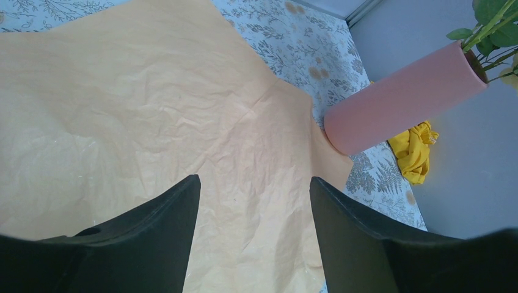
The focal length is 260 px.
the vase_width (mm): 100
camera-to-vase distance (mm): 452
